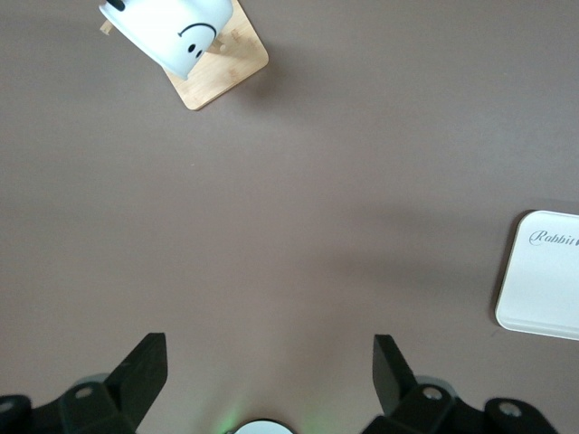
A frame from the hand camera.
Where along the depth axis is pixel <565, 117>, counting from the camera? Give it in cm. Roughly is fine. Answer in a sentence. The camera is 56 cm from pixel <565, 117>.
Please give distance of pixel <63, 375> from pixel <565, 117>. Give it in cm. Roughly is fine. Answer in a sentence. I get 104 cm.
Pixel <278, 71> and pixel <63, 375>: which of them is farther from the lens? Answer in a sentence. It would be pixel <63, 375>.
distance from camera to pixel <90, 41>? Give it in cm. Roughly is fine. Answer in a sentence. Pixel <90, 41> sits about 59 cm away.
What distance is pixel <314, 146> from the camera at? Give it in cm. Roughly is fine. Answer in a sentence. It's about 59 cm away.
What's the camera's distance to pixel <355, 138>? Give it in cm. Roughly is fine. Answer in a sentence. I'd say 59 cm.
